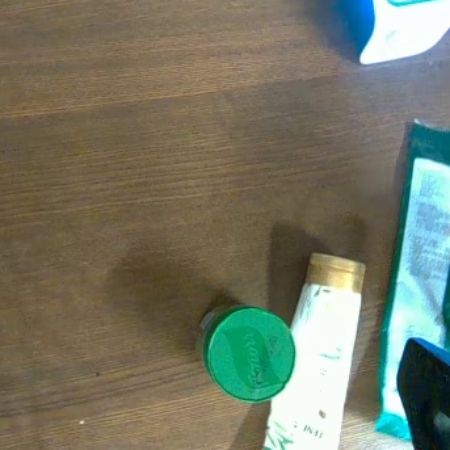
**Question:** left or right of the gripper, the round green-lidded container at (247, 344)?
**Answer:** right

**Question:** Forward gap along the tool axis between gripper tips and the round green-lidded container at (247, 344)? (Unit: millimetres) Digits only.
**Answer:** 165

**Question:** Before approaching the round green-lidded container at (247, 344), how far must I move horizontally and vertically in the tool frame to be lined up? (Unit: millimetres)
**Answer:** right by 41, down by 148

